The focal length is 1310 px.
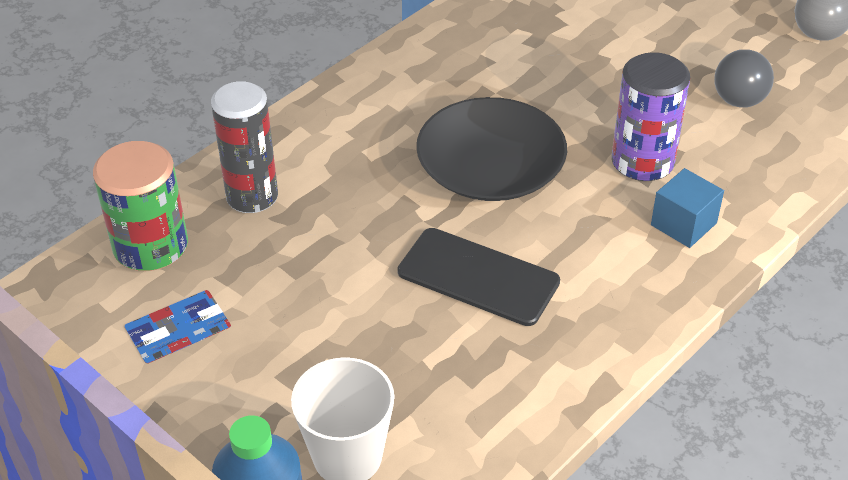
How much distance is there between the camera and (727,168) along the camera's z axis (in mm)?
1371

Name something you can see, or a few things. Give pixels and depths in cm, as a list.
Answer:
- block (687, 207): 126.4 cm
- can (650, 116): 129.0 cm

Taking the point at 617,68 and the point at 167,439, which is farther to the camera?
the point at 617,68

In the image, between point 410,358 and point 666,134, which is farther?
point 666,134

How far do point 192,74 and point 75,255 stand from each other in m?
1.717

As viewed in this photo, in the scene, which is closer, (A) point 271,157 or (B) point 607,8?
(A) point 271,157

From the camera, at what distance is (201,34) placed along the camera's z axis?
3.054 m

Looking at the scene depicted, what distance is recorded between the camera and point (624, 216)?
4.339 feet

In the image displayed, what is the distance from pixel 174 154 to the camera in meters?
2.768

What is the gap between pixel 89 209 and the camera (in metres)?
2.656

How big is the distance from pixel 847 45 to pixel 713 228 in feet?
1.164

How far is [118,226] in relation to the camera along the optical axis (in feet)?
4.033

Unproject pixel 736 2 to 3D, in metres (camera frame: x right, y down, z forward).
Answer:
(0.374, -0.284, 1.572)

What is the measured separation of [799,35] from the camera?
1526mm

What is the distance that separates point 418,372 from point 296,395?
154 mm

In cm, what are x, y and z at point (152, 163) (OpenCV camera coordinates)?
(-25.2, -7.1, 121.9)

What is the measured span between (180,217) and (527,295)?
340 millimetres

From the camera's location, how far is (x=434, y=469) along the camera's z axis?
3.656 feet
